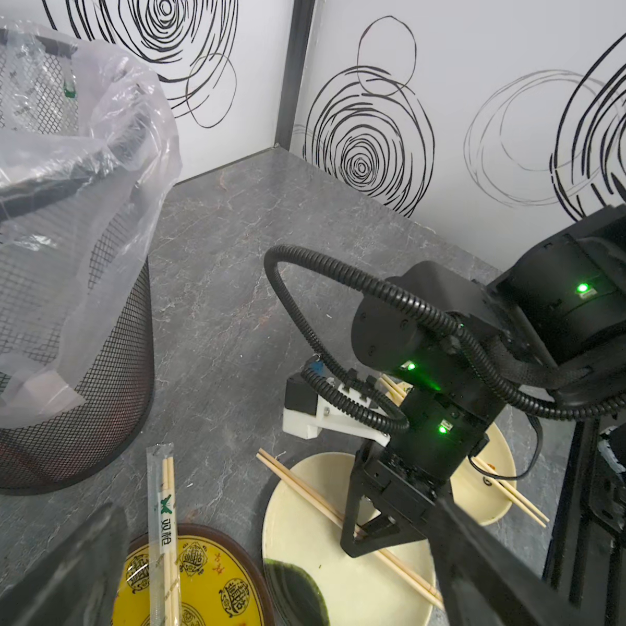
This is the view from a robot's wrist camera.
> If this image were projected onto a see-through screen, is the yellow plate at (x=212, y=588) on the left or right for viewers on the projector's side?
left
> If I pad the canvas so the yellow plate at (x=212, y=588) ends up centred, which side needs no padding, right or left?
right
